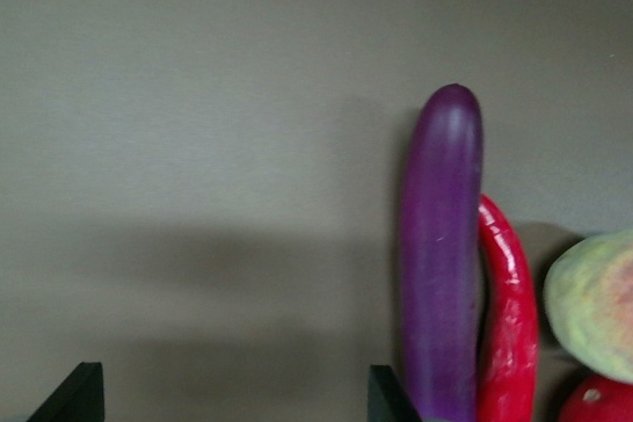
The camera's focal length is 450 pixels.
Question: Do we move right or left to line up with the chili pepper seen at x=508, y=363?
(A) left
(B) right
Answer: B

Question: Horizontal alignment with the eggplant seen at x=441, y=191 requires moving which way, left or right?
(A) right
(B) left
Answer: A

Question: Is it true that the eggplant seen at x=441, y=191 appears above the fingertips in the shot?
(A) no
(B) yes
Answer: B

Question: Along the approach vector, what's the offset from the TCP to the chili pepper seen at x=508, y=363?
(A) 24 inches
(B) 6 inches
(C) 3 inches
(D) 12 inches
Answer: C

